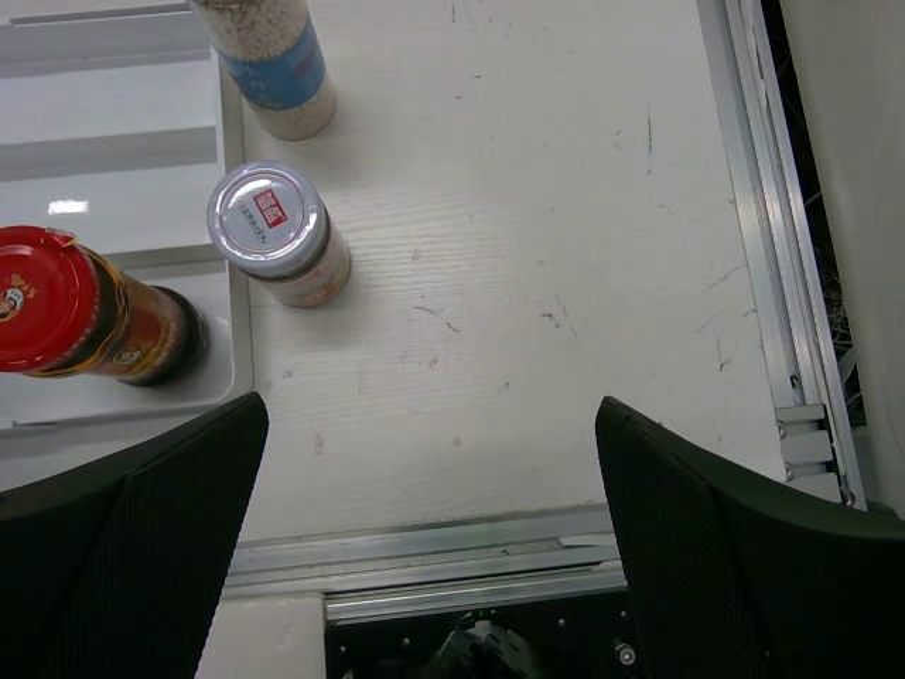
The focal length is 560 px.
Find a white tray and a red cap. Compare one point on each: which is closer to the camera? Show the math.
White tray: at (120, 112), depth ≈ 39.1 cm
Red cap: at (48, 282), depth ≈ 23.7 cm
Depths: 23.7 < 39.1
Answer: red cap
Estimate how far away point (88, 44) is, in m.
0.386
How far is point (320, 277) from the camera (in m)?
0.332
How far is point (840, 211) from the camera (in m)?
0.428
